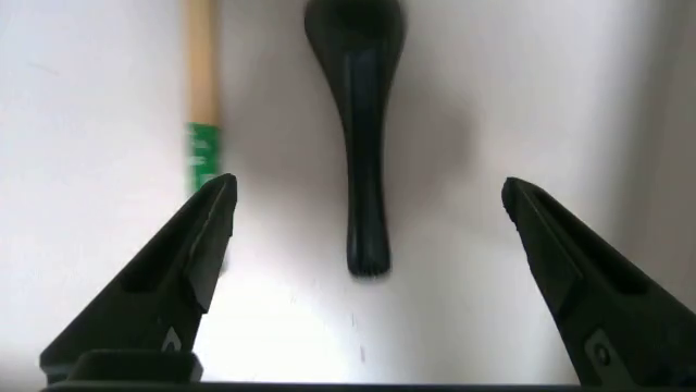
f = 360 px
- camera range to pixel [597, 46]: 178 mm.
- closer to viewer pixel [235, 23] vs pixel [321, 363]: Pixel [235, 23].
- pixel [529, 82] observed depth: 181 mm.
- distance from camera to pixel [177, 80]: 176 mm.
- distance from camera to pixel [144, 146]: 185 mm.
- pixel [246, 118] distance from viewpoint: 180 mm.
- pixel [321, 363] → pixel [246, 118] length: 146 mm.
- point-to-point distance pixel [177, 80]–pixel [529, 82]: 178 mm.
